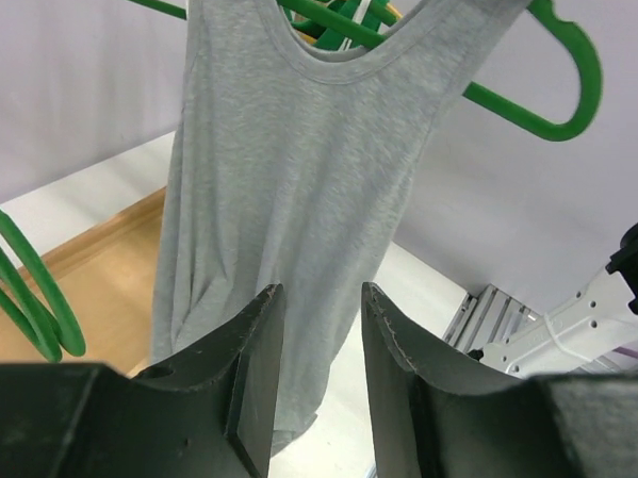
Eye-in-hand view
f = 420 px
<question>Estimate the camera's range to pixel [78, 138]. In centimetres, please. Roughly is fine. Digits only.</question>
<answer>74</answer>
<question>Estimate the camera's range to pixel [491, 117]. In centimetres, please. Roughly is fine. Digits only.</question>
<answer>66</answer>
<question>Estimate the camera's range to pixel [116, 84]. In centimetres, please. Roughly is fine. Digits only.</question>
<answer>75</answer>
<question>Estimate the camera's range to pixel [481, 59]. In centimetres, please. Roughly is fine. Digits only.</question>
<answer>27</answer>
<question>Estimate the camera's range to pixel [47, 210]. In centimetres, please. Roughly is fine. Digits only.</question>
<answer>69</answer>
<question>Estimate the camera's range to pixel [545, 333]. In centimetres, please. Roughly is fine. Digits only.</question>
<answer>44</answer>
